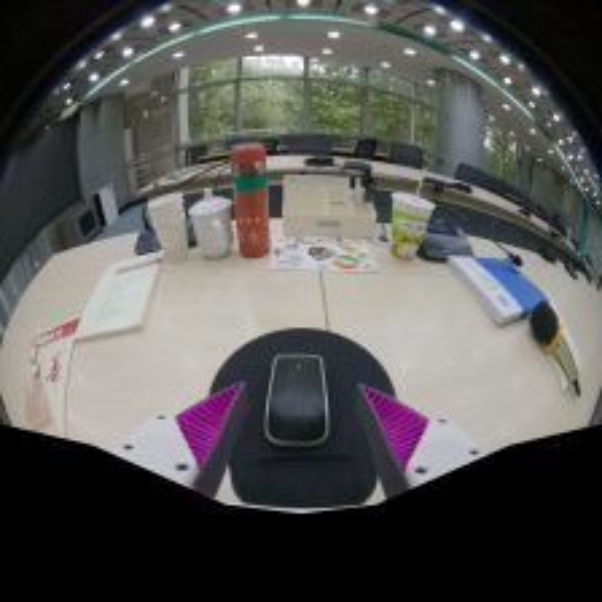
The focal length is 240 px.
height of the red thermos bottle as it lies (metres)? approx. 0.214 m
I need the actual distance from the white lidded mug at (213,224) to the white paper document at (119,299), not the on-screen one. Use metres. approx. 0.237 m
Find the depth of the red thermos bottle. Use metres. approx. 0.348 m
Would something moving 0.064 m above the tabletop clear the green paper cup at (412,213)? no
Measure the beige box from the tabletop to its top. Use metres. approx. 0.116 m
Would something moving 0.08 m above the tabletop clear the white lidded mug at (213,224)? no
